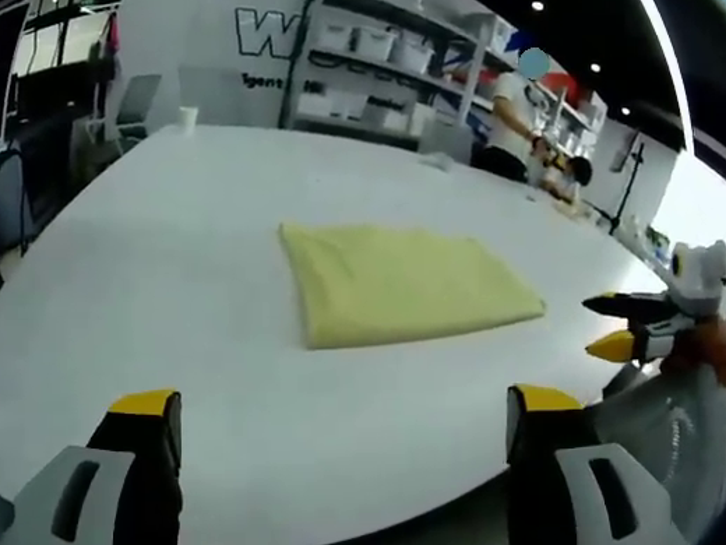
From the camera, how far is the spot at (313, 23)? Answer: 1546mm
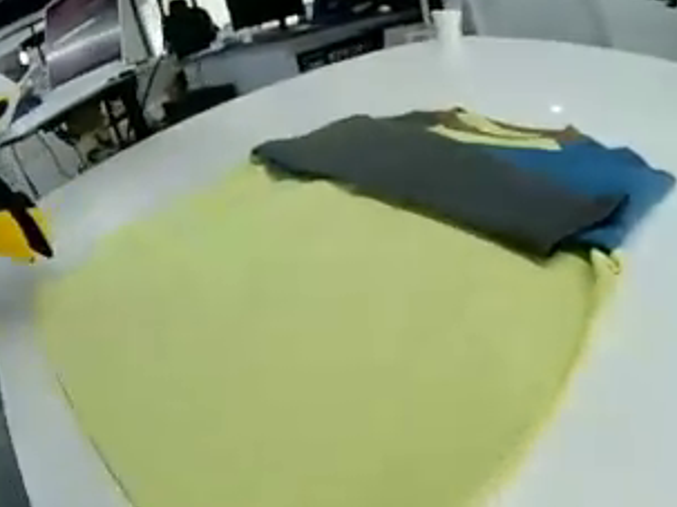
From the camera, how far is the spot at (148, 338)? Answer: 249mm
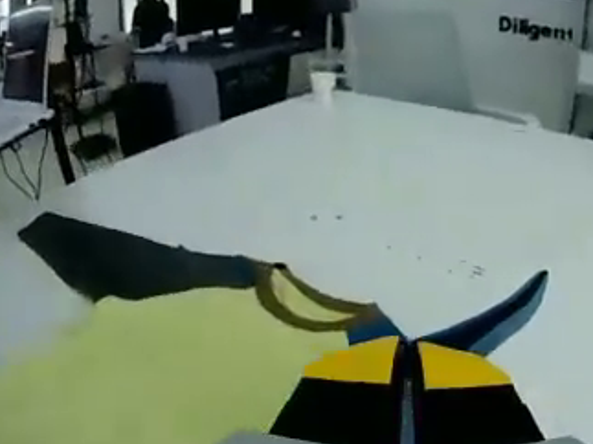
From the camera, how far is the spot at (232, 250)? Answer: 487mm
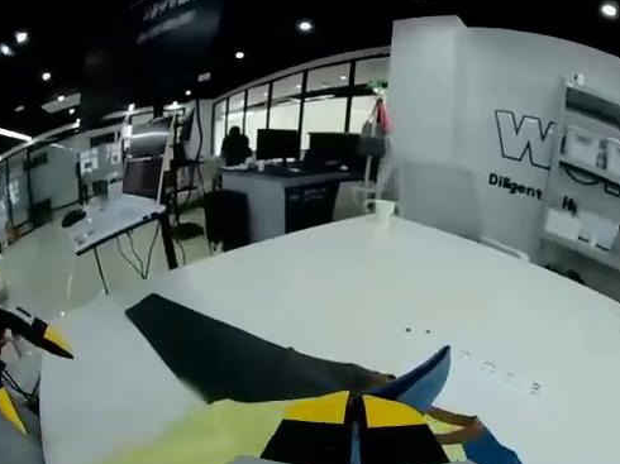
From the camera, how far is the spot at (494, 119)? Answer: 1853mm
